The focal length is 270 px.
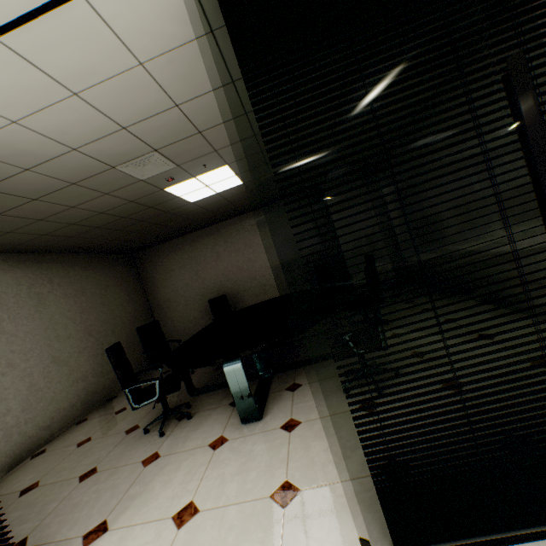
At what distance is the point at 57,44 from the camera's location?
148 cm

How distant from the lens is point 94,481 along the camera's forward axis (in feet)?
8.95

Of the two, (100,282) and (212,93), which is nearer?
(212,93)

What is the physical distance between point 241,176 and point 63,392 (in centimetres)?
466

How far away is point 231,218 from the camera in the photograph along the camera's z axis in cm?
724

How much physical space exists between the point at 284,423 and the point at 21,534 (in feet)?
7.80

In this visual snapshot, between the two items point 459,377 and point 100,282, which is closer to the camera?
point 459,377

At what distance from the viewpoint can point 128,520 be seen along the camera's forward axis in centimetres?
207

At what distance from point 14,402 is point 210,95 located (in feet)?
15.9

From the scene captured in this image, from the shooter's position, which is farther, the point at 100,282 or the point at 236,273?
the point at 236,273

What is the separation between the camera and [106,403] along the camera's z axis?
5.09 m

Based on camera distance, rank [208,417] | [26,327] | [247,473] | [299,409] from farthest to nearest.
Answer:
[26,327]
[208,417]
[299,409]
[247,473]

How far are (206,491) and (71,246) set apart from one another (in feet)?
16.4

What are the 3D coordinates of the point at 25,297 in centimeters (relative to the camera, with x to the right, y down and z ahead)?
(-405, 40, 446)

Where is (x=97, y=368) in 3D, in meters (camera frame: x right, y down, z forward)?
(-3.45, 1.89, 5.37)

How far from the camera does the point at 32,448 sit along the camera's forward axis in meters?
3.92

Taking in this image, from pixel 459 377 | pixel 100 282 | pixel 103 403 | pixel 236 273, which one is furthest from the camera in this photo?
pixel 236 273

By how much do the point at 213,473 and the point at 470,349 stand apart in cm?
220

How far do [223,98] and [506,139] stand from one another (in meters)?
2.83

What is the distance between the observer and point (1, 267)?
4.26 m

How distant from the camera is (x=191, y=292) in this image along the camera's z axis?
7.51 metres

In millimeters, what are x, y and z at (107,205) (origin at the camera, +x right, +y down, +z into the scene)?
(-2298, -944, 3801)

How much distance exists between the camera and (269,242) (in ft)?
23.5
